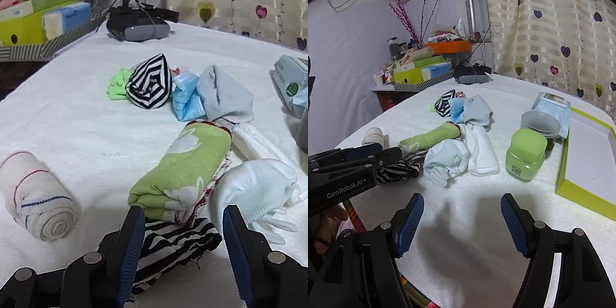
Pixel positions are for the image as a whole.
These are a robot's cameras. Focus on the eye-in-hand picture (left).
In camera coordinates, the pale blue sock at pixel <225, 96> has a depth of 258 mm.
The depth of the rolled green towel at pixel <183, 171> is 170 mm.
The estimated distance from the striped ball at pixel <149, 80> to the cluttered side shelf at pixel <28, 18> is 408 mm.
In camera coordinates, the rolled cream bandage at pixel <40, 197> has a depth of 139 mm.
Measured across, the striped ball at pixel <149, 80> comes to 62 mm.
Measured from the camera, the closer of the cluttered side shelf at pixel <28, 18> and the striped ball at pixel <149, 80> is the striped ball.
